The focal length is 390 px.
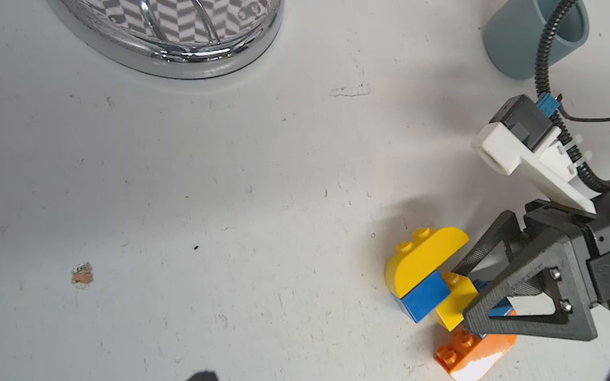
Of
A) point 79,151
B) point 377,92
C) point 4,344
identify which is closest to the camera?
point 4,344

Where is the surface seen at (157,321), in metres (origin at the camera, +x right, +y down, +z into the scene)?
(-0.081, 0.070, 0.255)

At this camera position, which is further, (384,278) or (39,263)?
(384,278)

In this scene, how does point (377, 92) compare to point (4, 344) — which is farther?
point (377, 92)

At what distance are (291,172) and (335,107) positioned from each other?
0.064 meters

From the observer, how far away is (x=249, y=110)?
295 millimetres

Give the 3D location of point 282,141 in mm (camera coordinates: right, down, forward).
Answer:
(-13, -34, 296)

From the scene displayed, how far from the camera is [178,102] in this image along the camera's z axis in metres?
0.283

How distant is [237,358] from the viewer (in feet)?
0.857

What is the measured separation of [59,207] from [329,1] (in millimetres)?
240

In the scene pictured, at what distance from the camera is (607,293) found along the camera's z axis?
0.695 ft

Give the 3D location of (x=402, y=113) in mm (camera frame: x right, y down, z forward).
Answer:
(89, -63, 331)

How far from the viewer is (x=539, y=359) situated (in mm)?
318

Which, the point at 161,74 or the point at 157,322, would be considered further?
the point at 161,74

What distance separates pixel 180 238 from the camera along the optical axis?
26.7cm

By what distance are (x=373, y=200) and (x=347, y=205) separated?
23 millimetres

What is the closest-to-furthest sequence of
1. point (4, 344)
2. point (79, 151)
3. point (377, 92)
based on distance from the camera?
point (4, 344) → point (79, 151) → point (377, 92)

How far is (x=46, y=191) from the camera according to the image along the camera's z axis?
0.254m

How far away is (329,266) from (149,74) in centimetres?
17.3

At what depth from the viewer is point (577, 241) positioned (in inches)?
8.32

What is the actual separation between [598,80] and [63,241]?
1.796 feet

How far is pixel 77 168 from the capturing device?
0.260m

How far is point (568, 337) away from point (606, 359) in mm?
180
